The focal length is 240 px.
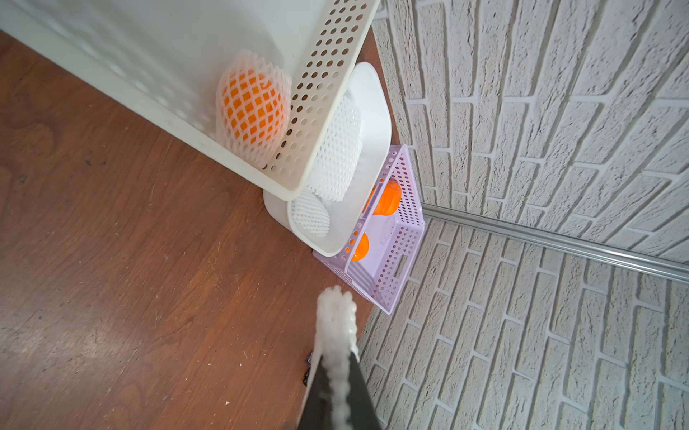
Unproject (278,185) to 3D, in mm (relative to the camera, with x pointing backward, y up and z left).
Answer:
(-235, 33, 59)

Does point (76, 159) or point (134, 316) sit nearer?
point (76, 159)

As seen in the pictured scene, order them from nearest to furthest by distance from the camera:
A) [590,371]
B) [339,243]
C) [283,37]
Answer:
[283,37] < [339,243] < [590,371]

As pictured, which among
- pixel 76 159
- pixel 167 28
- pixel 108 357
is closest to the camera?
pixel 76 159

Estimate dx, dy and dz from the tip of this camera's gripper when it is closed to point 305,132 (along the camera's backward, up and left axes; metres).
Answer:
(-0.166, 0.141, 0.037)

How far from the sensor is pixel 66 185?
177mm

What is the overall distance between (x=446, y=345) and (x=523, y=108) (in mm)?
578

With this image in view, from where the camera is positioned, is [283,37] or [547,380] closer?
[283,37]

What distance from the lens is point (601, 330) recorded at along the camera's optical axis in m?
0.567

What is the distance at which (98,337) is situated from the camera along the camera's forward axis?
21.5 centimetres

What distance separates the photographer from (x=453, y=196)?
0.746m

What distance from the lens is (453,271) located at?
749 millimetres

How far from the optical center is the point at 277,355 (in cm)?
42.8

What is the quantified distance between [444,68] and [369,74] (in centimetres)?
19.2

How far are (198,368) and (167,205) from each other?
20.3cm

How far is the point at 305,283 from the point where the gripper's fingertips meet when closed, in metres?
0.362

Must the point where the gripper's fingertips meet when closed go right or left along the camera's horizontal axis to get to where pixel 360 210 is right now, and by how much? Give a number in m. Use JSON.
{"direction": "right", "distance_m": 0.036}

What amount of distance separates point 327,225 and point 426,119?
0.356 metres

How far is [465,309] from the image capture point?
0.699m

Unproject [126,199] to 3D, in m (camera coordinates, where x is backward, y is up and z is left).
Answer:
(-0.207, 0.018, 0.183)

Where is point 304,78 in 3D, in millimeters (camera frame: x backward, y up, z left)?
(-288, 160, 42)

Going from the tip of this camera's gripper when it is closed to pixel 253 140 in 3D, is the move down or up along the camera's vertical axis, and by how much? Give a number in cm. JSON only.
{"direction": "up", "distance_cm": 12.4}

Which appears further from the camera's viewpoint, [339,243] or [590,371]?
[590,371]

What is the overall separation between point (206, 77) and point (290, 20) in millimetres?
131

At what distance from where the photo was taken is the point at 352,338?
0.090 meters

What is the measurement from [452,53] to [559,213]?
0.472 m

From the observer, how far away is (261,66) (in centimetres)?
22.5
